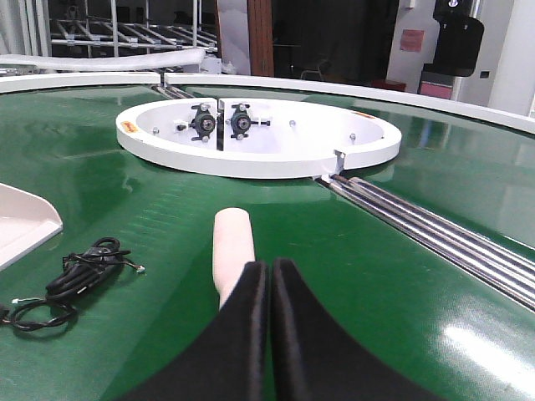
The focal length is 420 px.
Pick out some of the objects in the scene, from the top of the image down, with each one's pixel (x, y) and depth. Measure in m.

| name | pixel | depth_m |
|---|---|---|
| white flat tray | [27, 220] | 0.509 |
| silver metal rod | [507, 271] | 0.488 |
| black cable bundle | [82, 272] | 0.394 |

